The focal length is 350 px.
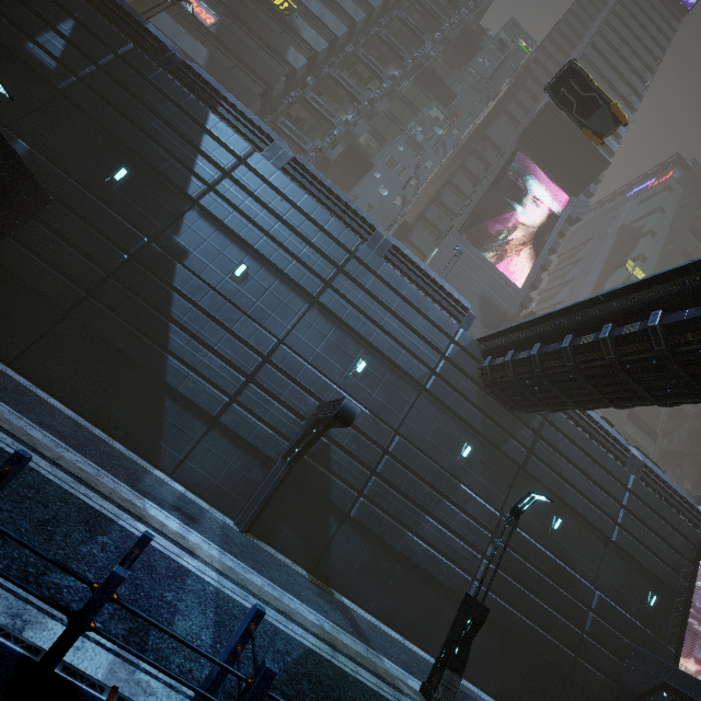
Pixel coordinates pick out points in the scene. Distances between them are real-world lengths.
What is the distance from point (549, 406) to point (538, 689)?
37.8ft

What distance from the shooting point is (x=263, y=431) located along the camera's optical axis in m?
12.7

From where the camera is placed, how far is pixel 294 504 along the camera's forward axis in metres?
12.8

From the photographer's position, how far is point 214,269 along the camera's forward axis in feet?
44.4

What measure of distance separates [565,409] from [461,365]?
4.40 m

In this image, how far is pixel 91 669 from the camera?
10.5 ft

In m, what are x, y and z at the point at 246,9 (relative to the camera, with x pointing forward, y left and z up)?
(27.91, 8.24, 27.16)

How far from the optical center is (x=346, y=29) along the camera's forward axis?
3086 centimetres

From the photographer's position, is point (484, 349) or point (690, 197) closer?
point (484, 349)

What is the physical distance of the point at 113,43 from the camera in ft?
45.5

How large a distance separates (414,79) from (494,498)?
43.3 m

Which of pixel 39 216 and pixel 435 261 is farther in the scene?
pixel 435 261

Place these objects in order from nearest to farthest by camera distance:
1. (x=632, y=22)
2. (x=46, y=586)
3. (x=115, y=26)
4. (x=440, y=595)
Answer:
(x=46, y=586) → (x=440, y=595) → (x=115, y=26) → (x=632, y=22)

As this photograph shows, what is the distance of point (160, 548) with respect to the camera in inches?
252

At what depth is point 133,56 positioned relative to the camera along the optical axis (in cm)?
1402

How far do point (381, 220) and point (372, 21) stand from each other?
2040cm

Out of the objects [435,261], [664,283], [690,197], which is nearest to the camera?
[664,283]

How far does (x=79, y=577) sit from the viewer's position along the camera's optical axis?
2.18 meters

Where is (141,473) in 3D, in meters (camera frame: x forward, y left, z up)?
(9.93, 5.91, -3.49)

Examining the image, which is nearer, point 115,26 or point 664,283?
point 664,283

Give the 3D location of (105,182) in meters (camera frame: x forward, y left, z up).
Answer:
(12.92, 9.03, 6.20)

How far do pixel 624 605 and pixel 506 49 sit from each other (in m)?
55.2

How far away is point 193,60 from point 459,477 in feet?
108
